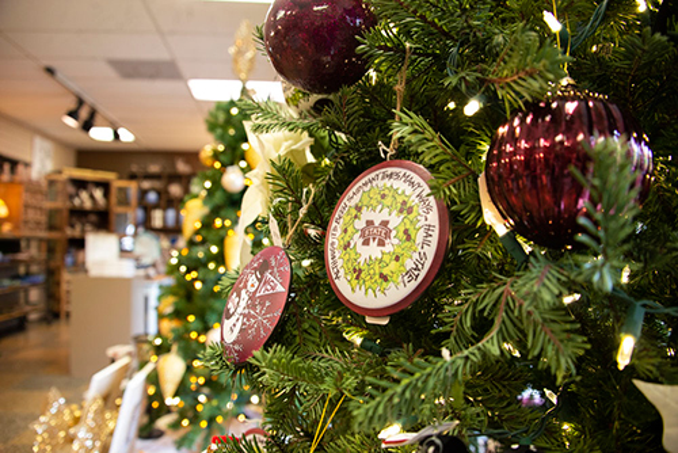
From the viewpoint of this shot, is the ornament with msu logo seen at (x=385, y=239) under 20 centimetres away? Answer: no
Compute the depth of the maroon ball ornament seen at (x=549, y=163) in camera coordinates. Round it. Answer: 35 centimetres
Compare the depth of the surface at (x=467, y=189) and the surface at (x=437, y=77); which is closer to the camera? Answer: the surface at (x=467, y=189)
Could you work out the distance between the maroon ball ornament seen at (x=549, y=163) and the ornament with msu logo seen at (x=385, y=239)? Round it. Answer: 12 centimetres
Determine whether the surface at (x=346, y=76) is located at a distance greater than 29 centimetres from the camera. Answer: yes
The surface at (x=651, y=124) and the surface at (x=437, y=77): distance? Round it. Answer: 15 centimetres
